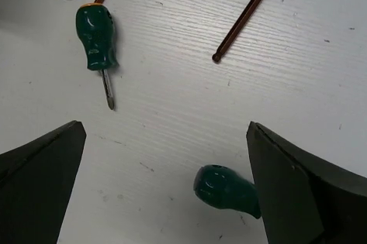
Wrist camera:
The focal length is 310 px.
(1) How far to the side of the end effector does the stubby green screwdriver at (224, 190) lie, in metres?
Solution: 0.044 metres right
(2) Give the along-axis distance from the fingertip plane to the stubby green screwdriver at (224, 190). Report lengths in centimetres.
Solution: 1.3 centimetres
